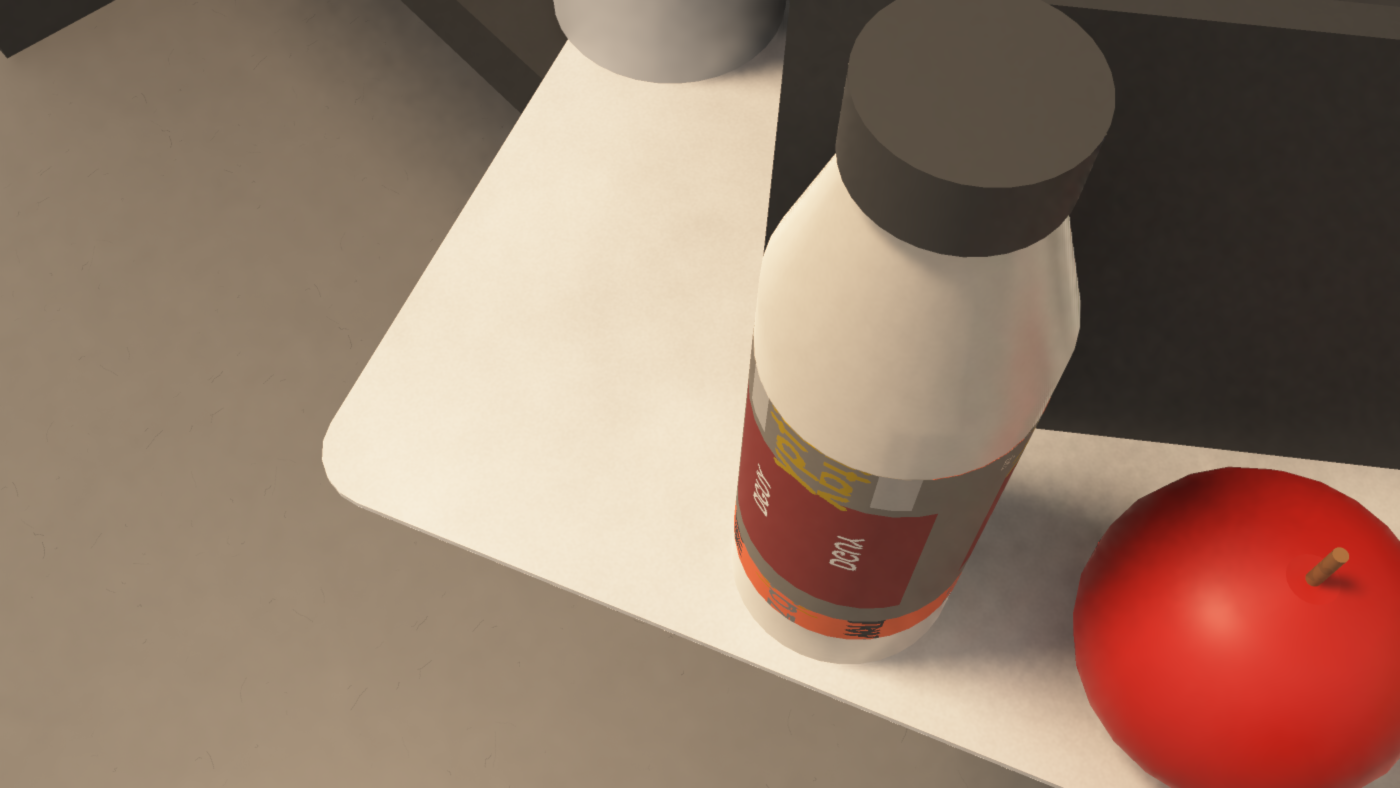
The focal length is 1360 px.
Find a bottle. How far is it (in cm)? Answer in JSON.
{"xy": [913, 320], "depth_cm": 16.7}
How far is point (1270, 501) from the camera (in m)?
0.23
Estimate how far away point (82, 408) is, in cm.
105.2
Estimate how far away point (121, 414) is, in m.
1.05
